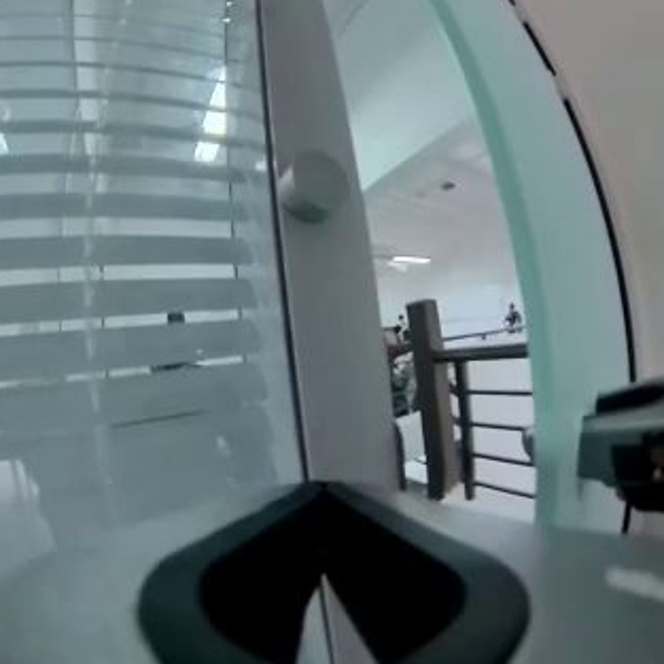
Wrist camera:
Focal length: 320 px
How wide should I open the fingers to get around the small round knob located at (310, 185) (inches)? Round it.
1 inch
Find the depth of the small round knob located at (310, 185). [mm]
124 millimeters
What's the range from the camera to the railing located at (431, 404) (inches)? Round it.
64 inches
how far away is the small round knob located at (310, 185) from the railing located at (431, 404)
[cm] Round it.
173 centimeters
